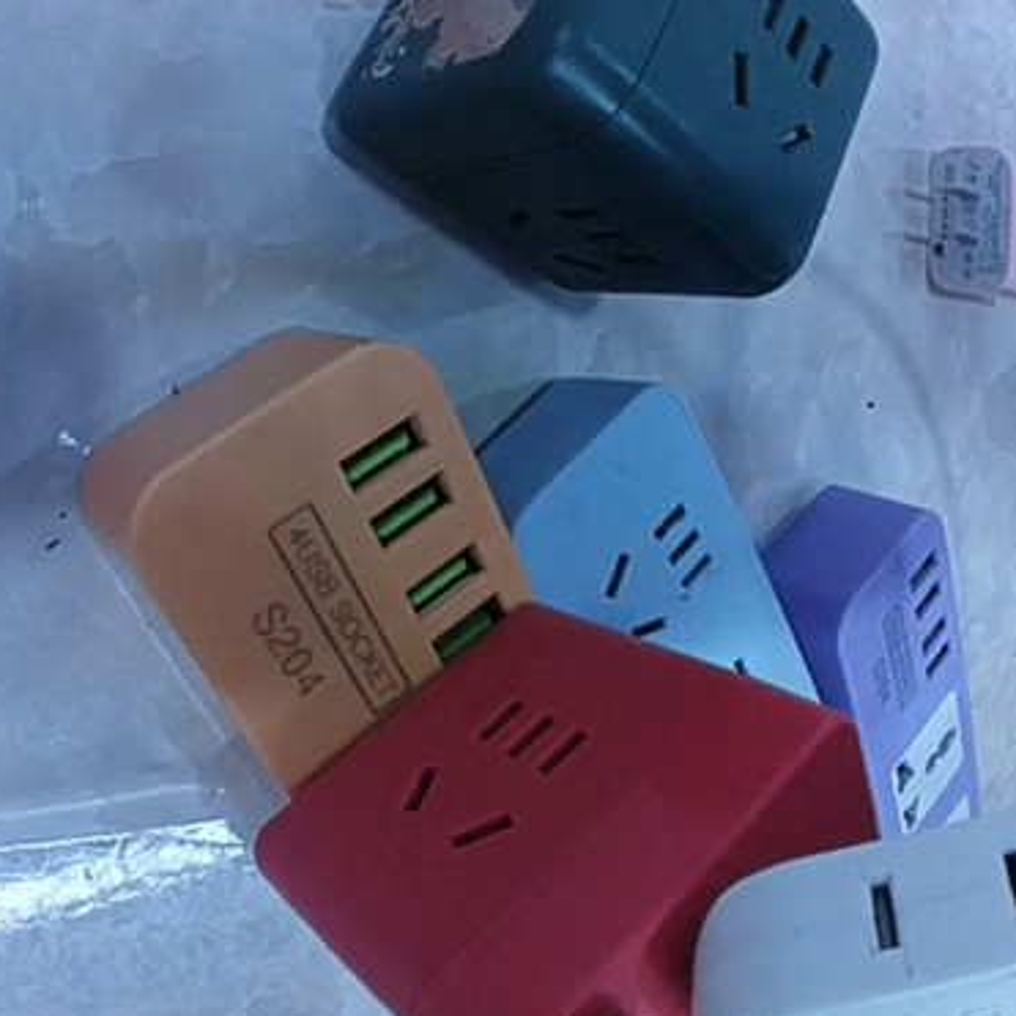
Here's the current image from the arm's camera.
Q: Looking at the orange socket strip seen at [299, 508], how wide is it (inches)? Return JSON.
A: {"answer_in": 1.8}
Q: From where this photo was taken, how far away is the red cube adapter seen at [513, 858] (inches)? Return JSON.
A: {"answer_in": 4.2}
